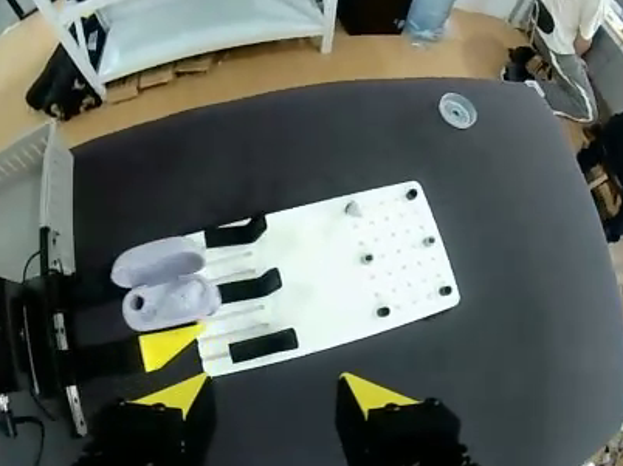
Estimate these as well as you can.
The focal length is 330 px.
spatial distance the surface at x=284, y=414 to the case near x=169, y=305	22.5 centimeters.
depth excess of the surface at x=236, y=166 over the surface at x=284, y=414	8.9 centimeters.
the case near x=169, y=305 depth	14.9 centimeters.
